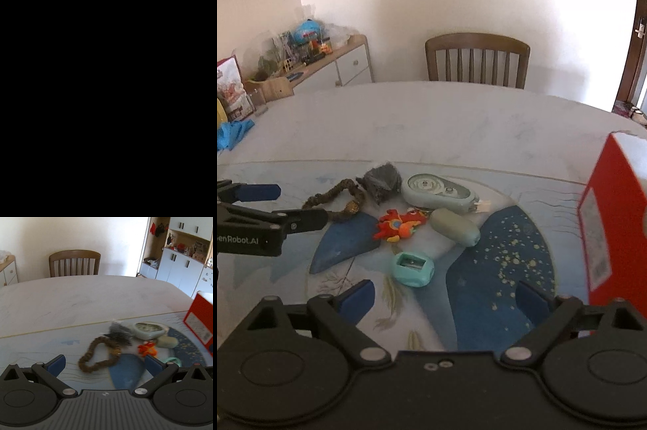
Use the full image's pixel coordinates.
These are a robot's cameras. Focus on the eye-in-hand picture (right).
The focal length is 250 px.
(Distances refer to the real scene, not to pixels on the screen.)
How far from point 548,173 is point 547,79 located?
3.283 ft

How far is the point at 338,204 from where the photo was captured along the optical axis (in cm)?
28.9

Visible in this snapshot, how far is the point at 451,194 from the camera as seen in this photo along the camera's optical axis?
25.9cm

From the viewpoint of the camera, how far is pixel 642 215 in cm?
12.3

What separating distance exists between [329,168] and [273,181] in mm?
108

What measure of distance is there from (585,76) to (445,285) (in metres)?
1.246

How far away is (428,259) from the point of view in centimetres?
20.8

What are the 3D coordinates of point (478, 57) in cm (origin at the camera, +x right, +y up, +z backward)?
(19.9, 71.2, -93.7)

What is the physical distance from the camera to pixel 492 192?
11.00 inches

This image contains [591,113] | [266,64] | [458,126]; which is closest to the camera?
[458,126]

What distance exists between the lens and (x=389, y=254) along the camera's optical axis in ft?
0.782

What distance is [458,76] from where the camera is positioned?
1015mm

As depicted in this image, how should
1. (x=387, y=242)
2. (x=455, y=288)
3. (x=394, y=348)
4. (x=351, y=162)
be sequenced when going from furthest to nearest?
(x=351, y=162), (x=387, y=242), (x=455, y=288), (x=394, y=348)

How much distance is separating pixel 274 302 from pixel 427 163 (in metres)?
0.273

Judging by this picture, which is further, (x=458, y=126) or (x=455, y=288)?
(x=458, y=126)

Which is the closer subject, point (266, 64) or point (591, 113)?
point (591, 113)

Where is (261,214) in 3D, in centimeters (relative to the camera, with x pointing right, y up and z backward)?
(-11.7, 0.2, -13.9)

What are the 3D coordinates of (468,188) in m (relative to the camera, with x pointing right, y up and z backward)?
(0.039, 0.028, -0.263)

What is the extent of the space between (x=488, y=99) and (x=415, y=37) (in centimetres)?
82.9

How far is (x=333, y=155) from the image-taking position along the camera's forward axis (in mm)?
358

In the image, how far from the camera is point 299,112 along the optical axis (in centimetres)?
50.3

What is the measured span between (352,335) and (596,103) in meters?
1.407

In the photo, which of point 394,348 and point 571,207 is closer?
point 394,348
